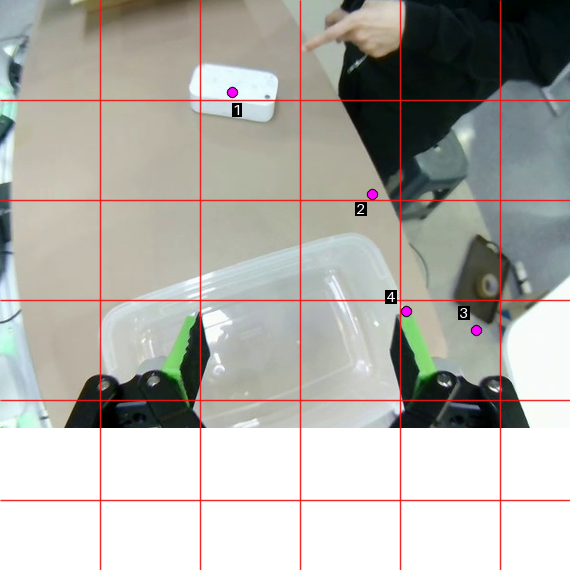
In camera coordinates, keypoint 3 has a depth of 1403 millimeters.
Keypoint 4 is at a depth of 464 millimeters.
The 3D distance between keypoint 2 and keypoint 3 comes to 1325 millimeters.
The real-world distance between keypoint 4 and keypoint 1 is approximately 421 millimeters.
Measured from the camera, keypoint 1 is 498 millimeters away.
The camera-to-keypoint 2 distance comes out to 523 millimeters.
